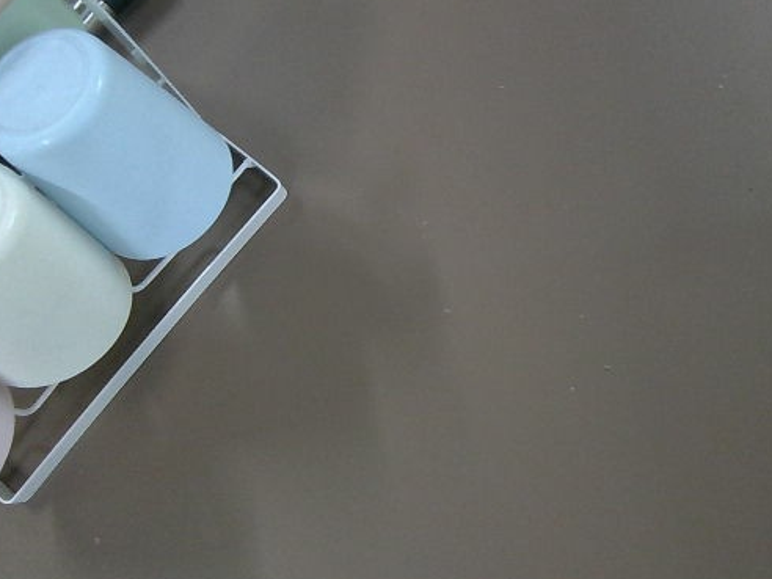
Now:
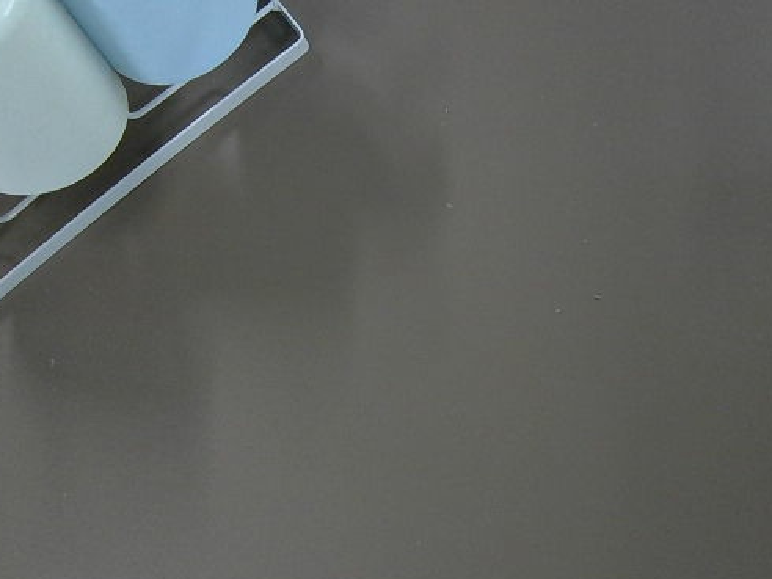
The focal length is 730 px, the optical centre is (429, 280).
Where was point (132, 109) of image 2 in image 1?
[135, 283]
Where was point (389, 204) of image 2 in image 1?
[390, 320]
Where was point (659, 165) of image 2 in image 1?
[633, 230]
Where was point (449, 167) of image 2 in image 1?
[438, 273]
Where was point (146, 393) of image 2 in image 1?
[191, 552]
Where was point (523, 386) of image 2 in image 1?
[554, 469]
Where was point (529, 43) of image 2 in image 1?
[487, 146]
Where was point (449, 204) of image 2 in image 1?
[445, 308]
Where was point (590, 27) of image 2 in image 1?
[540, 120]
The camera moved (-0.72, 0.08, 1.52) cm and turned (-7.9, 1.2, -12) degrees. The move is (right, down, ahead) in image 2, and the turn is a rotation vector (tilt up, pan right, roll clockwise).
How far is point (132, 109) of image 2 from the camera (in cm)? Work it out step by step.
Same point in image 1: (135, 283)
Lens distortion: small
With the camera's turn undone = (135, 283) rotated by (7.9, -1.2, 12) degrees = (129, 117)
Parallax in y = 117 - 109 = 8 px, too small to triangulate
Depth by eye ≈ 39.3 cm
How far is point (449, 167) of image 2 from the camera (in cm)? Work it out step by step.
Same point in image 1: (438, 273)
Lens distortion: small
With the camera's turn undone = (438, 273) rotated by (7.9, -1.2, 12) degrees = (435, 173)
Parallax in x = 435 - 449 = -14 px
Pixels from centre = 435 - 429 = 6 px
Depth = (focal length × move right - pixels from centre × move ahead) / parallax = (730 × (-0.72) - 6 × 1.52) / (-14) = (-525.6 - 9.12) / (-14) = -534.72 / (-14) = 38.2 cm
